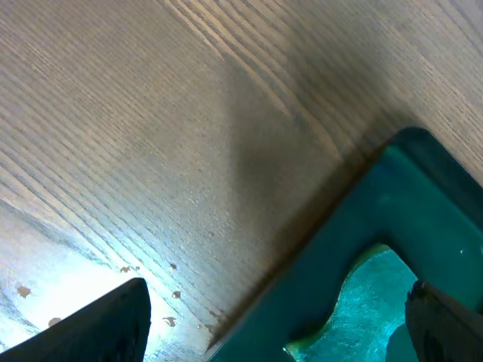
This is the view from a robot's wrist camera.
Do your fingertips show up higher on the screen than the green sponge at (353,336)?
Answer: Yes.
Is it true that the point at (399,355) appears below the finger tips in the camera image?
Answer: Yes.
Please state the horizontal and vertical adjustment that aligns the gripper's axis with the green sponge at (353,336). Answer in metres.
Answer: 0.058 metres right, 0.145 metres down.
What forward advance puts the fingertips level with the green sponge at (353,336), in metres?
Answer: 0.102 metres.
